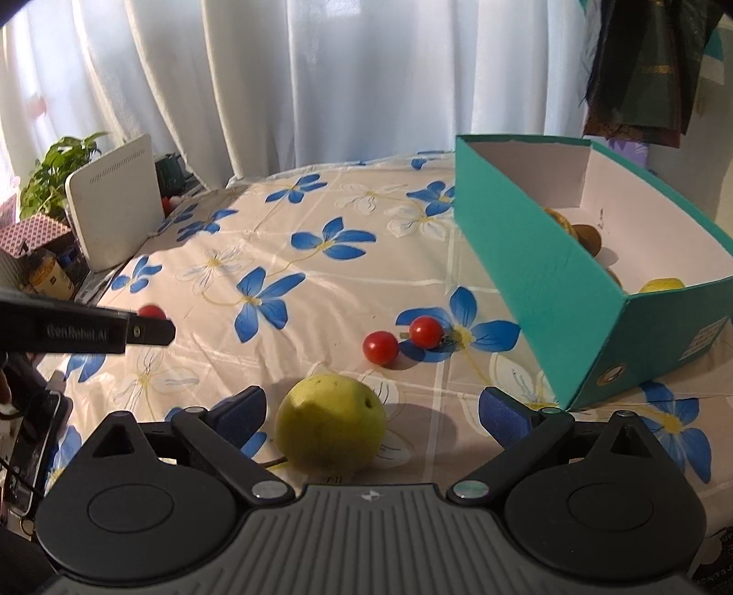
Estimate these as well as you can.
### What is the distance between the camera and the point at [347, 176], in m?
~0.559 metres

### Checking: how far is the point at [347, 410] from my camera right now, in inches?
~6.9 inches

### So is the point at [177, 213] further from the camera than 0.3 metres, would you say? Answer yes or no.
Yes

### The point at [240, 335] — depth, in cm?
~30.6 centimetres

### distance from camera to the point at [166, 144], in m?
~0.612 metres

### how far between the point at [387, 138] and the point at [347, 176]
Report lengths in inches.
~5.9 inches

